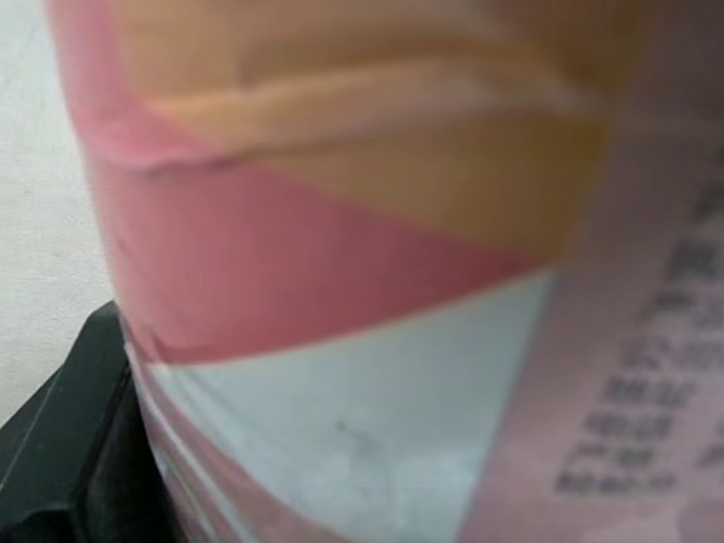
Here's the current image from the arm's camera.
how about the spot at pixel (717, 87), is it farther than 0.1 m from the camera No.
